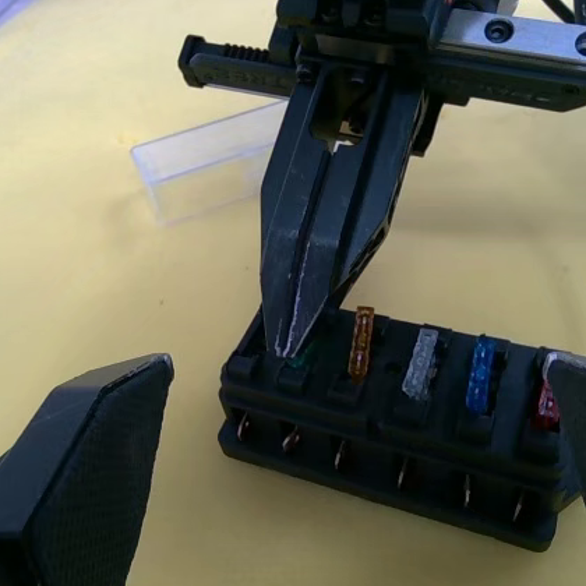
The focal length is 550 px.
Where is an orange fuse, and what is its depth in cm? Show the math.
Position in the image: (363, 343)
Edge pixels: (356, 383), (366, 307)
Size in pixels = √((366 − 356)² + (383 − 307)²) = 77 px
True size ≈ 2.1 cm
Distance from the camera = focal length × true size / size in pixels = 550 × 2.1 / 77 = 15.0 cm
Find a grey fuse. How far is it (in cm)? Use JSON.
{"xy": [422, 366], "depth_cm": 14.3}
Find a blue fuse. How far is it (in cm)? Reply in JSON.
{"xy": [483, 374], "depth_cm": 13.9}
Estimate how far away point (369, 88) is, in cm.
14.0
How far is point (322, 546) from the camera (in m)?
0.146
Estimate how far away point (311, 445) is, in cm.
15.8
